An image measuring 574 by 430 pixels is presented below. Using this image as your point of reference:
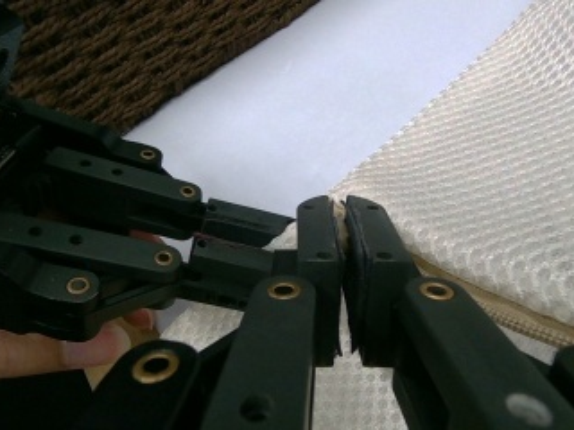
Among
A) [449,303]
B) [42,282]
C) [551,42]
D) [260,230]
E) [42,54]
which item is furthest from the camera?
[42,54]

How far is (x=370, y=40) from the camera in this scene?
25.7 cm

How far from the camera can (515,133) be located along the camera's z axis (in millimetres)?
165

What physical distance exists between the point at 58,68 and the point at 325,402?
0.781ft

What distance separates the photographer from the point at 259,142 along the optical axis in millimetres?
224

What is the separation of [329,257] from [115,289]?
6.1 centimetres

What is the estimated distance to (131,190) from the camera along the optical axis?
0.433 feet

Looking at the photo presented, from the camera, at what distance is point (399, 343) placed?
0.070 m

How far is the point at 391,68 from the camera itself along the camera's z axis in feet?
0.751

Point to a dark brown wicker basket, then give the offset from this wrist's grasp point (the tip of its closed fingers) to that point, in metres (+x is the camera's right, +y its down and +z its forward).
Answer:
(146, 45), offset (-0.105, -0.117, 0.146)

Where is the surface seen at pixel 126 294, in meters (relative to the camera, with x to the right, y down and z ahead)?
(-0.043, 0.021, 0.105)

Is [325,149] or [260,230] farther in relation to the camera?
[325,149]

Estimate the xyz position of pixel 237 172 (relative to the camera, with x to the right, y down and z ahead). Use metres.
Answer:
(-0.026, -0.023, 0.213)

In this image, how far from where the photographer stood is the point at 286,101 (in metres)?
0.242

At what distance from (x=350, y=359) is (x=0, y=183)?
114 mm

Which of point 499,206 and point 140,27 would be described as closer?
point 499,206

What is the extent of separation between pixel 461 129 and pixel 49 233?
6.57 inches

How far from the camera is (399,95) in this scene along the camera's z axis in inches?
8.31
